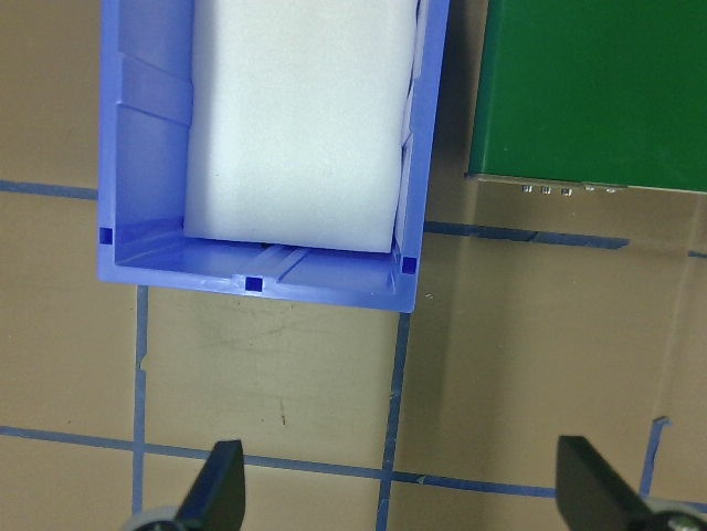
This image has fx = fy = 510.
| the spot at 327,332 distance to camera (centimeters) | 47.3 |
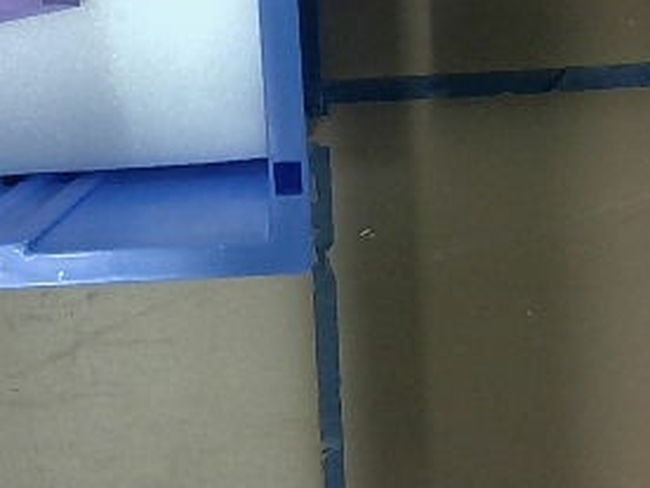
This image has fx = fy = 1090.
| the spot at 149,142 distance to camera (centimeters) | 43.2 |
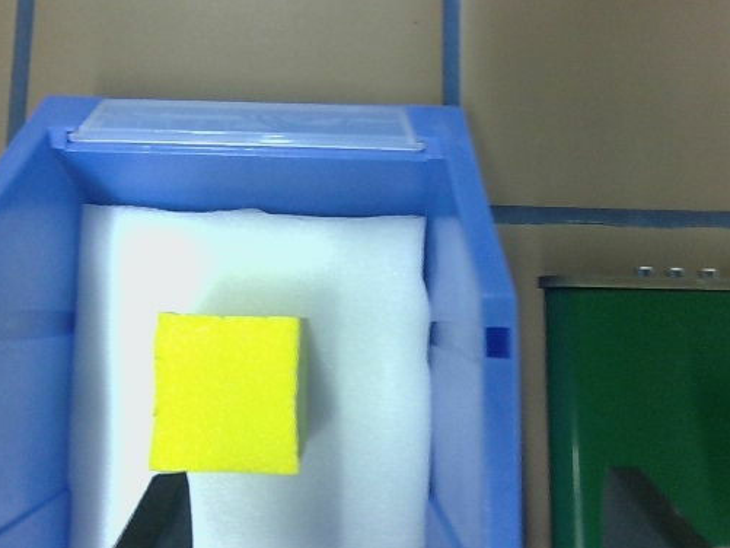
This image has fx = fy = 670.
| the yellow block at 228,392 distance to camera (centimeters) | 26.5 |
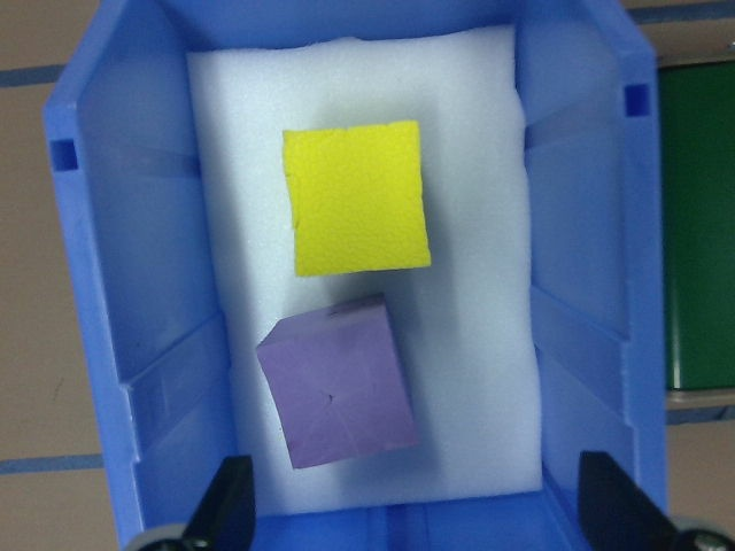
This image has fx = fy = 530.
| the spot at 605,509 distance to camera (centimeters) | 12.5 |
